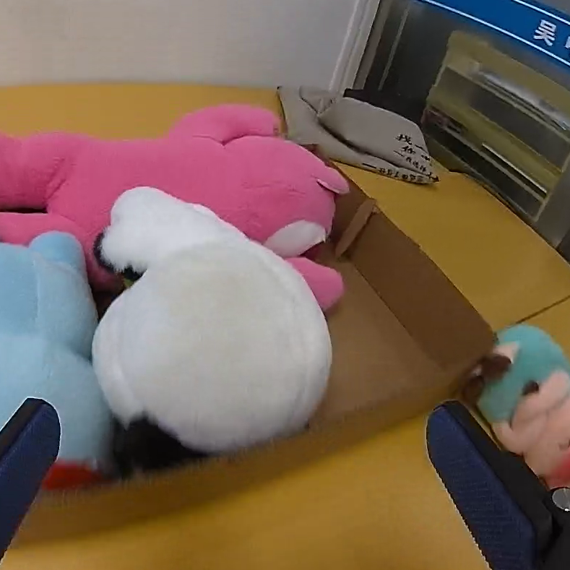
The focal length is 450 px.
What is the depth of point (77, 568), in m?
0.217
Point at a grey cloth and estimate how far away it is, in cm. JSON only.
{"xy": [348, 131], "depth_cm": 83.6}
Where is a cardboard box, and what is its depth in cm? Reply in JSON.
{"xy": [408, 337], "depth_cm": 45.3}
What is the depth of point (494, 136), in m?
0.904
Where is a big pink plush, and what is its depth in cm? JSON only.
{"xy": [227, 160], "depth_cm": 41.5}
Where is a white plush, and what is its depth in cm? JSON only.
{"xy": [215, 347], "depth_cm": 21.9}
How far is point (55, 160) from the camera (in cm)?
38.3
